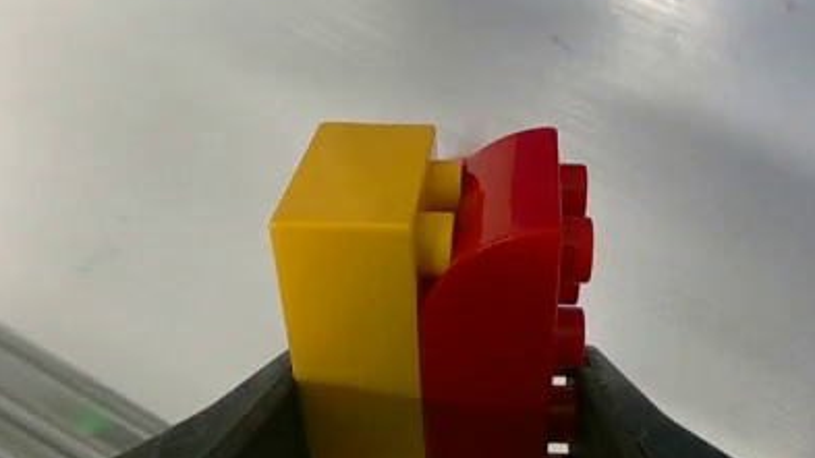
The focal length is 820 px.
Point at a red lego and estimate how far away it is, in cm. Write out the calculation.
Pixel: (502, 328)
Edges: (422, 326), (583, 339)
Size in pixels = √((583 - 422)² + (339 - 326)²) = 162 px
Physical size ≈ 2.4 cm
Distance = focal length · physical size / size in pixels = 820 · 2.4 / 162 = 12.1 cm
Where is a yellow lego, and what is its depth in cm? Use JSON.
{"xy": [363, 218], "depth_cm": 10.4}
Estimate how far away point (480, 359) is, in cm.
11.4
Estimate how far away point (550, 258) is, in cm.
10.5
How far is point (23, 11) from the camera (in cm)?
36.0
